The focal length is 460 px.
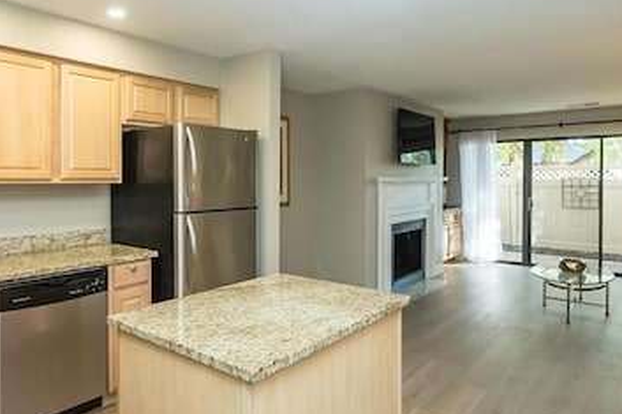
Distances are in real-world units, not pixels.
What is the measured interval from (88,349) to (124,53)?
1964 millimetres

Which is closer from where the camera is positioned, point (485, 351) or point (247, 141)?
point (247, 141)

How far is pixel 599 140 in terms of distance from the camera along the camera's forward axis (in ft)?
24.5

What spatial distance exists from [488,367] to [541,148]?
16.9ft

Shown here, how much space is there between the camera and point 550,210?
7.90 metres

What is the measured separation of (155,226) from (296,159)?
8.70 feet

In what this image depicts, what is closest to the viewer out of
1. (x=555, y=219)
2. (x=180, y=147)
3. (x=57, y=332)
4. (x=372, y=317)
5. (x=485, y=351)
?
(x=372, y=317)

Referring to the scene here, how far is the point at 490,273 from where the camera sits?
23.7 feet

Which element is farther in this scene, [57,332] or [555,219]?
[555,219]

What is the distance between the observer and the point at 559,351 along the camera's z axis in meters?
4.16

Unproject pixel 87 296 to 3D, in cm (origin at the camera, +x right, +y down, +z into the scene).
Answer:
(-131, 52, 255)

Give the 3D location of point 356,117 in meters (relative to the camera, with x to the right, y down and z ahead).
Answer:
(0.47, -1.04, 5.33)

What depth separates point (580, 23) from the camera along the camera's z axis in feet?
10.6

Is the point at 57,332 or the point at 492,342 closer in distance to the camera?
the point at 57,332

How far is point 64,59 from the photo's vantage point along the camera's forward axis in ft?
8.84

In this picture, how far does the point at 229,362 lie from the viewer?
1.22 m

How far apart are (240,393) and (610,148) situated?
7.77m

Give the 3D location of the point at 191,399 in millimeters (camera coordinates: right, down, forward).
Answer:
(-360, 555, 1340)

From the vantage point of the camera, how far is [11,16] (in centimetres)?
241

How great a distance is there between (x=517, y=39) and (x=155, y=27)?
262 cm

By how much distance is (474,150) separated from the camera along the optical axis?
320 inches

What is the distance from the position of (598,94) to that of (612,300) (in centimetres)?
241

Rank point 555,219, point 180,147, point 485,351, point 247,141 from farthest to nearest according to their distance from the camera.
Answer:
point 555,219, point 485,351, point 247,141, point 180,147
